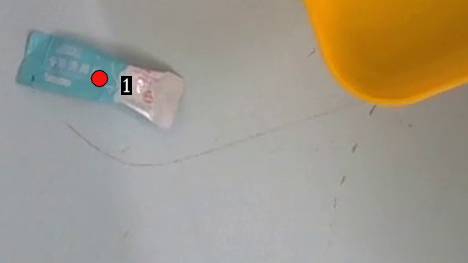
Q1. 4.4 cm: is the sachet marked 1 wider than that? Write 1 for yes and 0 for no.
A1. 0

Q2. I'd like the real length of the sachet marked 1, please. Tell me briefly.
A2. Best guess, 7.5 cm.

